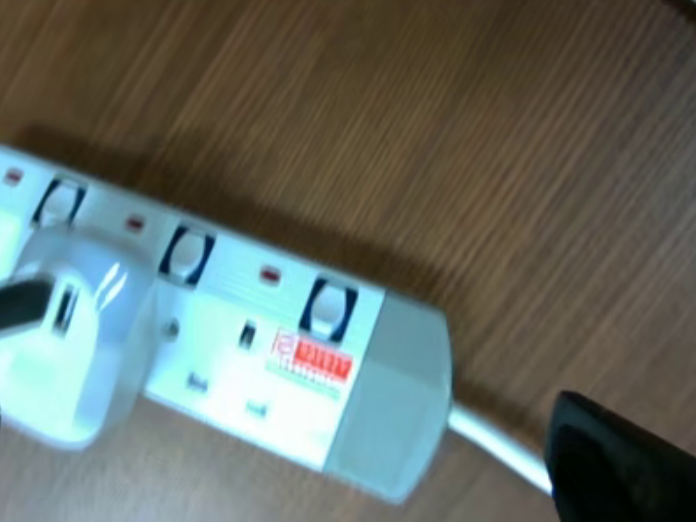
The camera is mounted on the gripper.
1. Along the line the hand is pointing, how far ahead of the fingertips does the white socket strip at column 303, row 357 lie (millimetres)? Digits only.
85
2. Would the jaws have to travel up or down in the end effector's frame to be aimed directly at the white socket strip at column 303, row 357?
down
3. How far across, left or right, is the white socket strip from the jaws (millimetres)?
right: 10
